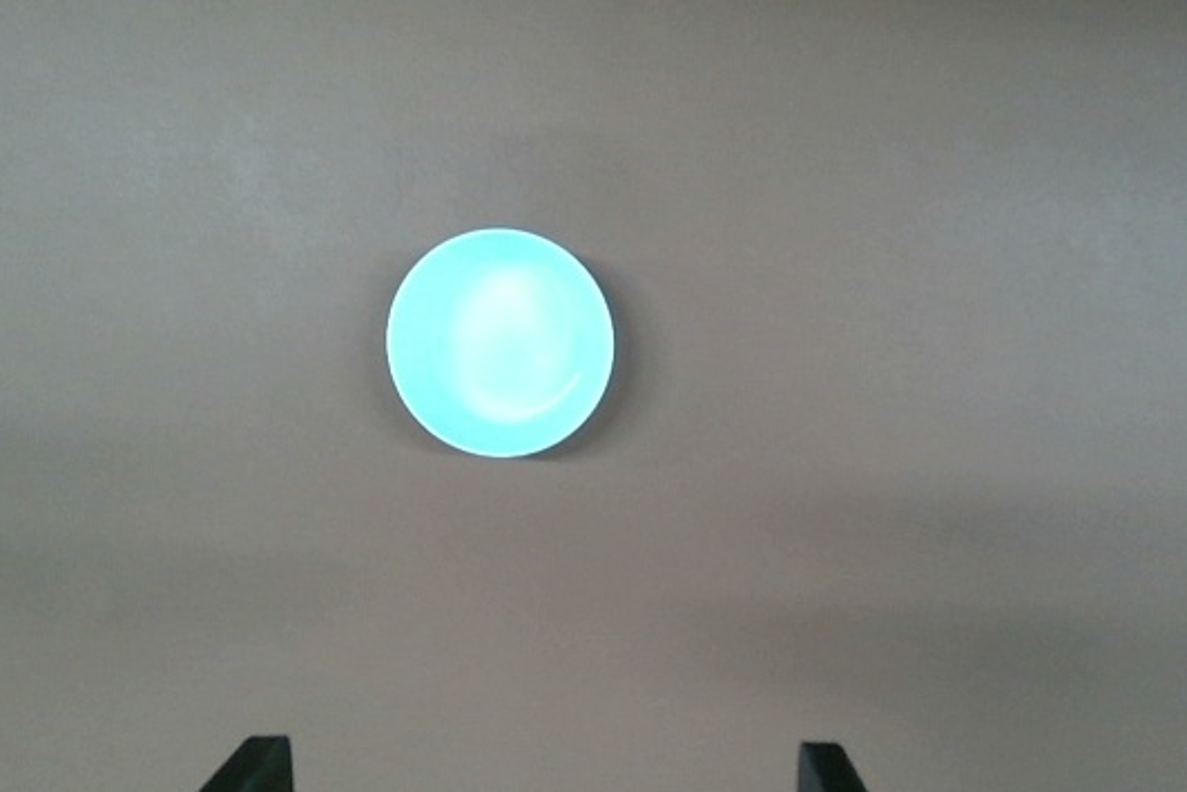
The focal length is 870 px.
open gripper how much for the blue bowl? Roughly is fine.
0.12 m
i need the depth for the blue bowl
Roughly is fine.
0.49 m
